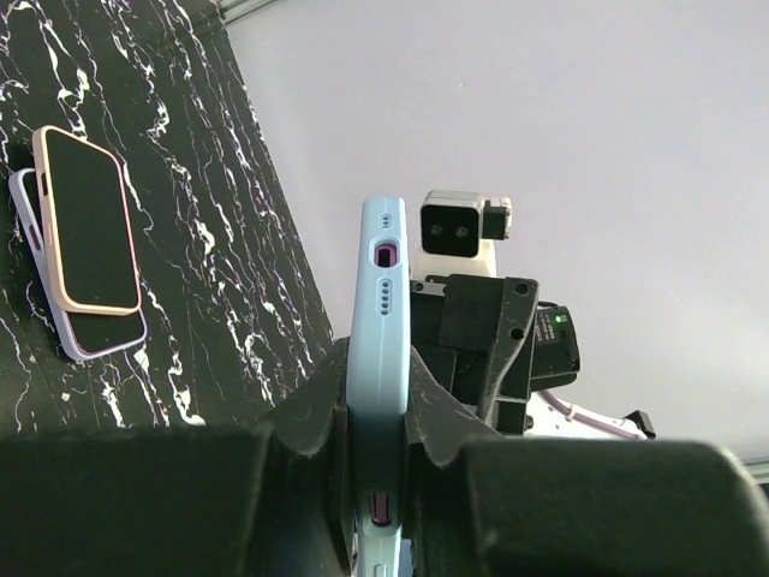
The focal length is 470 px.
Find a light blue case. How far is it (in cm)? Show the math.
Pixel: (380, 339)
Edges: (346, 385), (407, 388)
Size in pixels = sqrt((407 - 346)^2 + (388 - 385)^2) = 61 px
Actual size: about 1.3 cm
Distance = focal length * actual size / size in pixels = 470 * 1.3 / 61 = 10.0 cm
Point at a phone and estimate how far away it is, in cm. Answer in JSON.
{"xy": [87, 222], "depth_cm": 37.1}
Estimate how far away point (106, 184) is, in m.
0.403
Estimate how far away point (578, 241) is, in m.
0.783
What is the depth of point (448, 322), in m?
0.314
